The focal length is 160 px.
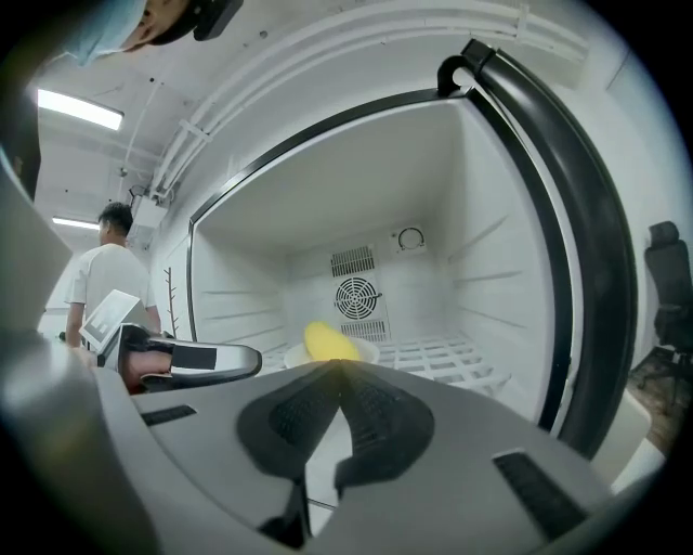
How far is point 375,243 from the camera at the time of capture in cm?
30.4

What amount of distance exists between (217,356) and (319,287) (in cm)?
24.4

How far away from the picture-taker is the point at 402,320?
0.919 feet

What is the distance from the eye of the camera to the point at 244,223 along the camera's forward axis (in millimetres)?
226

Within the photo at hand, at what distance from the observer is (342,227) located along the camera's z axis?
0.957 feet

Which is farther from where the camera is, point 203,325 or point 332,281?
point 332,281

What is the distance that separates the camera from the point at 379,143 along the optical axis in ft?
0.413

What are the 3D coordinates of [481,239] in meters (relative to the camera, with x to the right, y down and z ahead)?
(0.132, -0.037, 0.126)

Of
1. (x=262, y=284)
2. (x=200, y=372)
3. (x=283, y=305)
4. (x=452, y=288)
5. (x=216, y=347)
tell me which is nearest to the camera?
(x=200, y=372)

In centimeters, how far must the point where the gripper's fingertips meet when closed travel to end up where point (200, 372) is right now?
10.2

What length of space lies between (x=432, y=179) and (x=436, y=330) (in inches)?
9.33

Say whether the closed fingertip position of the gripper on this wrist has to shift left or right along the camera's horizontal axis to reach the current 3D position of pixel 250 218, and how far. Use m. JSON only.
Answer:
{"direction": "left", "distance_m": 0.129}

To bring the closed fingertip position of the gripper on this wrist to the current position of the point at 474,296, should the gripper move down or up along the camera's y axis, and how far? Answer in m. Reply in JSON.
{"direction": "up", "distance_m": 0.032}

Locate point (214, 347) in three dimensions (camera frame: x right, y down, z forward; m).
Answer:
(-0.107, 0.058, 0.110)

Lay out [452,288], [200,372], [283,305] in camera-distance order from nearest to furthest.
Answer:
[200,372] → [452,288] → [283,305]

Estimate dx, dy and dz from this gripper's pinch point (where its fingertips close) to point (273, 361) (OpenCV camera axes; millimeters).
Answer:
(-106, 83, 133)

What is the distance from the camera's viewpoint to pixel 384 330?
0.290m

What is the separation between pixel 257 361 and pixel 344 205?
218 millimetres

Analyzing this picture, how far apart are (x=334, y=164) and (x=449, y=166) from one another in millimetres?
127

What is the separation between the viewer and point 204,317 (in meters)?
0.193

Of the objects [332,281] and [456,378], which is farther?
[332,281]

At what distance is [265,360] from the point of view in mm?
247

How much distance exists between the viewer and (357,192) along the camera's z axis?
197 millimetres

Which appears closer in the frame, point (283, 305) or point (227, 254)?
point (227, 254)

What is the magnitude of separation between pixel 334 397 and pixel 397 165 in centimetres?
22.1

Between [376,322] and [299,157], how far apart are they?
276 millimetres

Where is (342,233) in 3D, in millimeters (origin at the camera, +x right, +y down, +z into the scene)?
(0, -88, 316)
